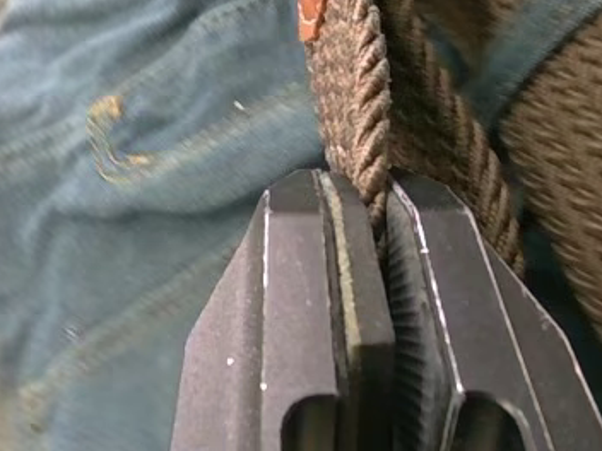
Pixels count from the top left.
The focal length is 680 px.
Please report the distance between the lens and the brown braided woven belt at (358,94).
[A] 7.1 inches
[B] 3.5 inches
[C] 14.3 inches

[B] 3.5 inches

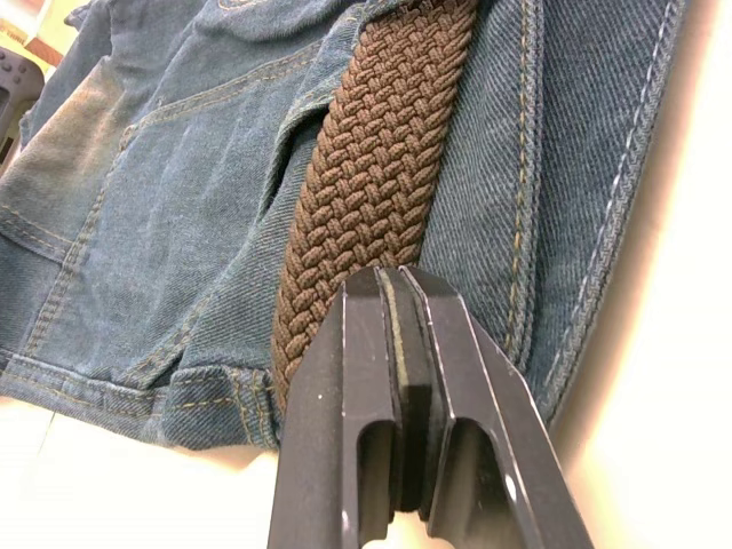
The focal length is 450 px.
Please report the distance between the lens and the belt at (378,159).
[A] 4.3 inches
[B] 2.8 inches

[A] 4.3 inches

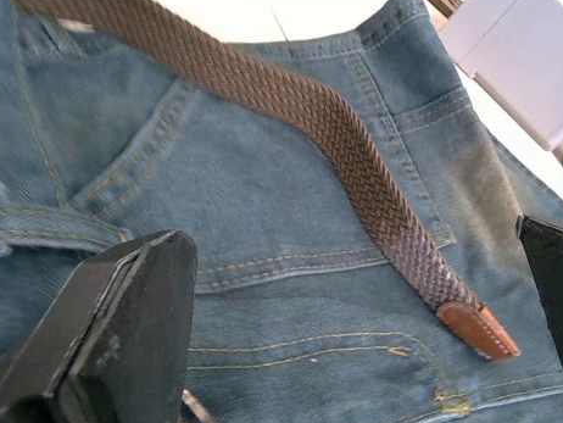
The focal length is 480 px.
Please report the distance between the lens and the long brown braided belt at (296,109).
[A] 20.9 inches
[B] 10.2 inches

[B] 10.2 inches

